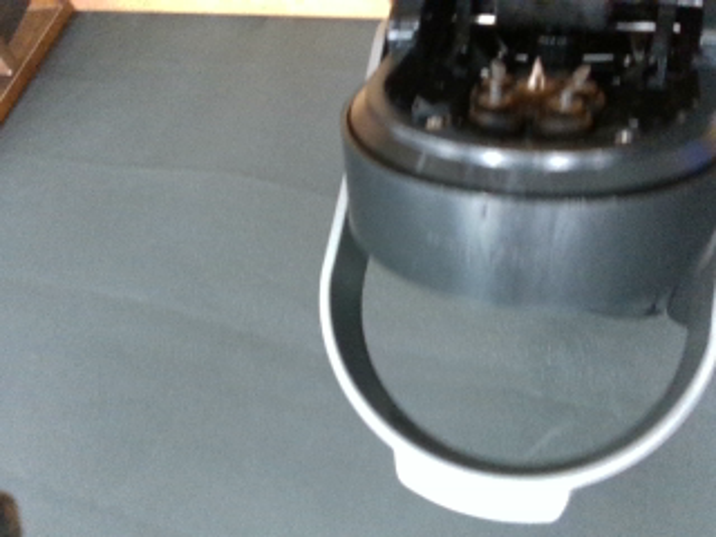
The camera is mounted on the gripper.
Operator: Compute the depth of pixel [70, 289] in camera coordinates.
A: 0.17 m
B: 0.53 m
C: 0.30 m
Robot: B
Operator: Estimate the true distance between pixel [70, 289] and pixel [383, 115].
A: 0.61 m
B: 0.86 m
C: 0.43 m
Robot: C
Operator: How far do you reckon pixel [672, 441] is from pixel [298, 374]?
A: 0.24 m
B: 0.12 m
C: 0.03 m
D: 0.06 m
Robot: A
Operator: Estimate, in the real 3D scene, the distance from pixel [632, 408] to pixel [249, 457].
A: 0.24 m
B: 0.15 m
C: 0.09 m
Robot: A
